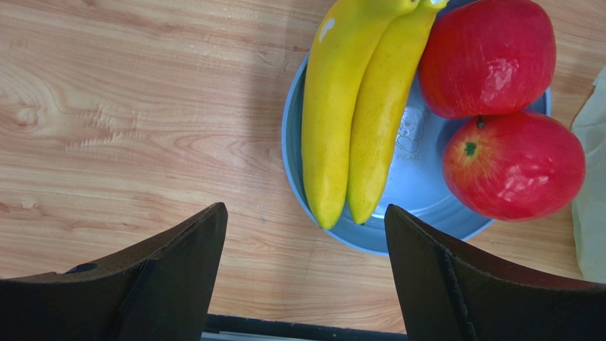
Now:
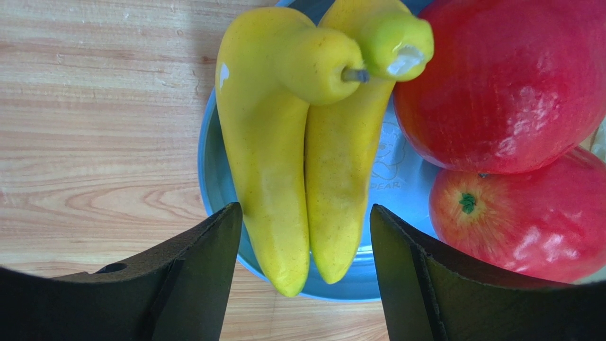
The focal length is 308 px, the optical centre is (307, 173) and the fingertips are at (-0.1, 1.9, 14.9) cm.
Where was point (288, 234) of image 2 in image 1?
[336, 164]
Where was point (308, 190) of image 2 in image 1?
[353, 136]
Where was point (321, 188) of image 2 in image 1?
[363, 133]
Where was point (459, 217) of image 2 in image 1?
[465, 161]
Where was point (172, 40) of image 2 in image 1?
[278, 34]
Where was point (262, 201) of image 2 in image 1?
[324, 131]
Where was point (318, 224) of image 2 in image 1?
[356, 164]
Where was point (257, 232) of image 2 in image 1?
[314, 159]
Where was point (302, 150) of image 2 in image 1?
[355, 101]
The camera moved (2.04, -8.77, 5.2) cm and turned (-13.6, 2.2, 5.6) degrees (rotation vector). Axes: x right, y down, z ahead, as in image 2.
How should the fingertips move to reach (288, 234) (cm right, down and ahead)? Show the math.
Match in image 1: (336, 164)
Lens distortion: small
With the camera's turn undone = (336, 164) rotated by (13.6, -2.2, -5.6) degrees = (320, 87)
Parallax in y = 87 − 234 = -147 px
Pixels from centre = 87 − 173 = -86 px
Depth = (focal length × move down − pixels from centre × move ahead) / parallax = (308 × (-8.77) − (-86) × 5.2) / (-147) = (-2701.16 − (-447.2)) / (-147) = -2253.96 / (-147) = 15.3 cm
Right of the camera = (x − centre x) × depth / focal length = (288 − 307) × 15.3 / 308 = -0.9 cm
Down from the camera = (y − centre y) × depth / focal length = (234 − 173) × 15.3 / 308 = 3.0 cm
From the fingertips = (right, down, depth) − fingertips = (-0.9, 3.0, 15.3) − (-0.1, 1.9, 14.9) = (-0.8, 1.1, 0.4) cm
Is that point where the fingertips would close? maybe
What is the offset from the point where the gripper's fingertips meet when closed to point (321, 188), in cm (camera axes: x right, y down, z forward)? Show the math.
Match in image 1: (363, 133)
Lens distortion: small
With the camera's turn undone = (363, 133) rotated by (13.6, -2.2, -5.6) degrees = (346, 50)
Parallax in y = 50 − 188 = -138 px
Pixels from centre = 50 − 173 = -123 px
Depth = (focal length × move down − pixels from centre × move ahead) / parallax = (308 × (-8.77) − (-123) × 5.2) / (-138) = (-2701.16 − (-639.6)) / (-138) = -2061.56 / (-138) = 14.9 cm
Right of the camera = (x − centre x) × depth / focal length = (321 − 307) × 14.9 / 308 = 0.7 cm
Down from the camera = (y − centre y) × depth / focal length = (188 − 173) × 14.9 / 308 = 0.7 cm
From the fingertips = (right, down, depth) − fingertips = (0.7, 0.7, 14.9) − (-0.1, 1.9, 14.9) = (0.8, -1.2, 0.0) cm
Is that point where the fingertips would close? maybe
